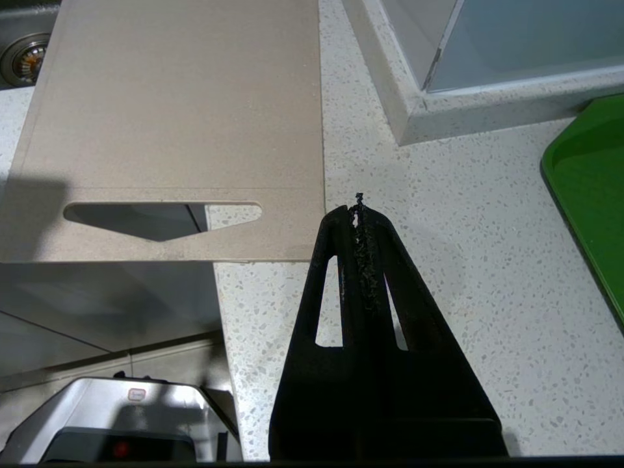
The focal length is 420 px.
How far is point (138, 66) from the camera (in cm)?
37.4
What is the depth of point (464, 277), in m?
0.310
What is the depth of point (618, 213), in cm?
33.6
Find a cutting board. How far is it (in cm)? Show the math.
Pixel: (177, 124)
Edge pixels: (22, 131), (322, 131)
Span in pixels = 322 - 22 = 300 px
Real span ≈ 25.0 cm
Depth = focal length * real span / span in pixels = 420 * 25.0 / 300 = 35.0 cm
